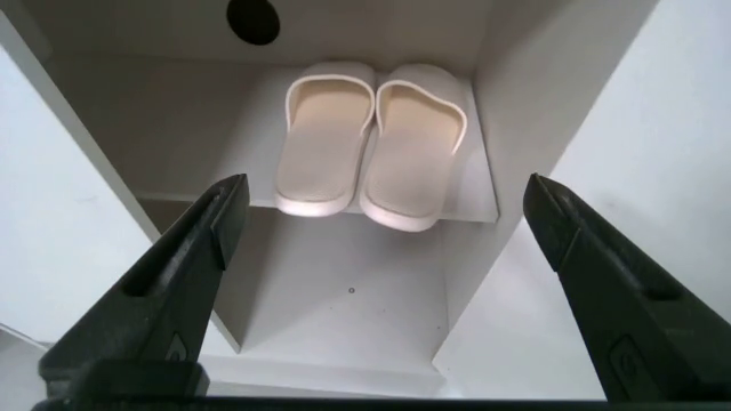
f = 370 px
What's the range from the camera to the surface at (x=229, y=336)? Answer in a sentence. Along the camera's viewing axis, the surface at (x=229, y=336) is 16.3 in out.
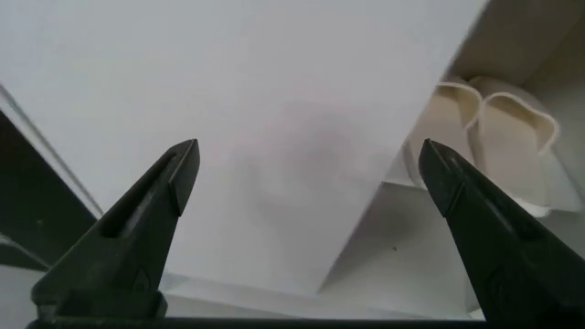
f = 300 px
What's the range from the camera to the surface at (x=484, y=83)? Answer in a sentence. Along the camera's viewing axis, the surface at (x=484, y=83) is 14.3 in out.
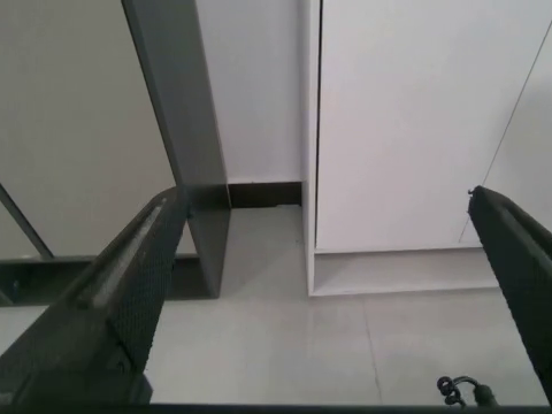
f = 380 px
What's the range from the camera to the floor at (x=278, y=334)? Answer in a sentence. Along the camera's viewing axis, the floor at (x=278, y=334) is 25.0 in out.
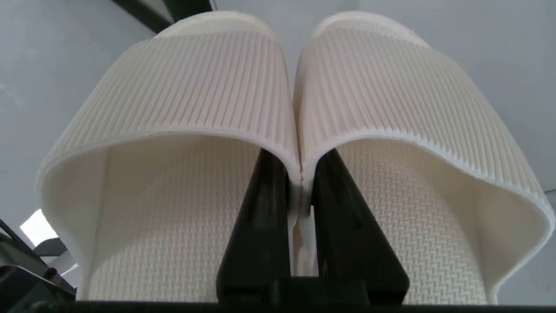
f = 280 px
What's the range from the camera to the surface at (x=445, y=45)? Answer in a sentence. Along the camera's viewing axis, the surface at (x=445, y=45) is 16.0 in out.
